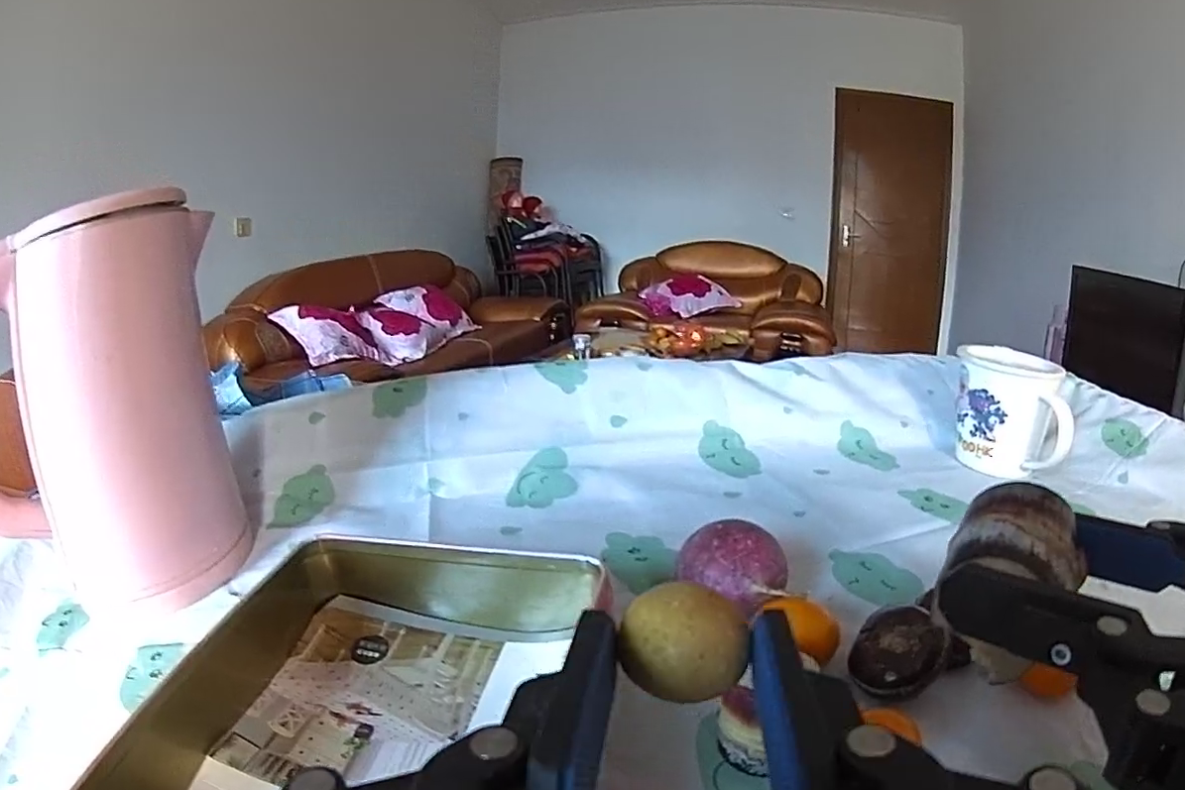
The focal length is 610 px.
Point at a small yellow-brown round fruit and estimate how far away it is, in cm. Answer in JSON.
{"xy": [680, 639], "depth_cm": 11.3}
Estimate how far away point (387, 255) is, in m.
2.955
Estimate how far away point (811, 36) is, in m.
3.503
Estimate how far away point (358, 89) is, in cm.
258.4
